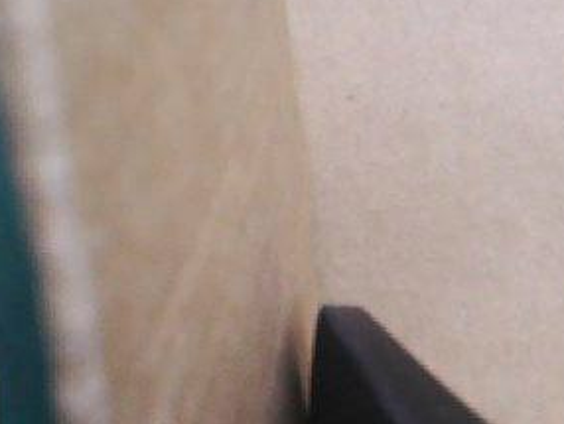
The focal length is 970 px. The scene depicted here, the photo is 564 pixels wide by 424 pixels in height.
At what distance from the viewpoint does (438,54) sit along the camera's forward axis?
0.160 meters

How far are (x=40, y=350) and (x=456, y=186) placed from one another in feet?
0.251

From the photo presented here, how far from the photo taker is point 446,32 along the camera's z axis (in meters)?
0.160

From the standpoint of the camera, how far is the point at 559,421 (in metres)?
0.176

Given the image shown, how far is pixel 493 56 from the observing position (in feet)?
0.528

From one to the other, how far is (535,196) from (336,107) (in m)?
0.035

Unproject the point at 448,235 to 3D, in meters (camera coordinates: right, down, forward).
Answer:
(0.027, 0.004, 0.168)

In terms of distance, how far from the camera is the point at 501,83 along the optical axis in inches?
6.38

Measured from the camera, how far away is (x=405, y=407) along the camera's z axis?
9.6 cm

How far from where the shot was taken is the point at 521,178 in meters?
0.166

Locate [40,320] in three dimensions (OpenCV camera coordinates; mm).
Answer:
(-42, 19, 170)

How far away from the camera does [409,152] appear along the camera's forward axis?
0.537 ft

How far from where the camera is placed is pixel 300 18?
0.517ft

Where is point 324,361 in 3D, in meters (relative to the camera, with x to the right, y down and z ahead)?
(0.005, 0.017, 0.113)
